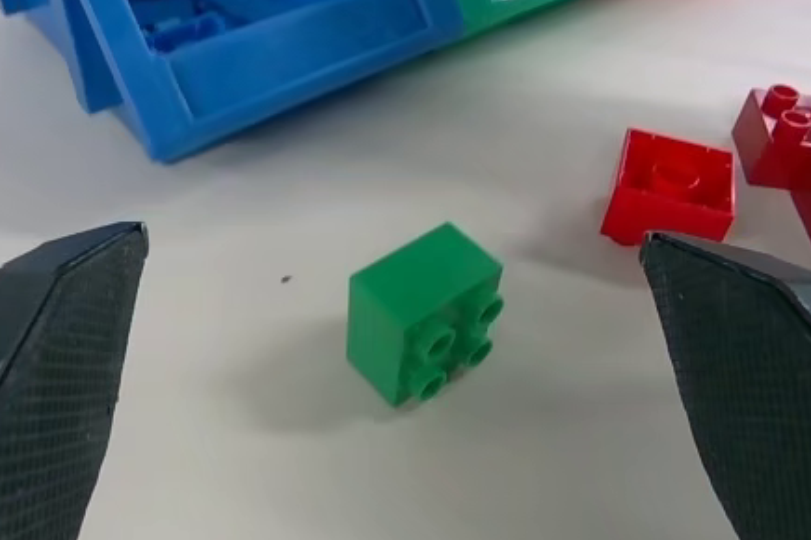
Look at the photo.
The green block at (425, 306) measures 44 millimeters across.
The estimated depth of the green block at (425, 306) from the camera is 167 millimeters.
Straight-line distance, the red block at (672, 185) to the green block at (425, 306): 96 millimeters.
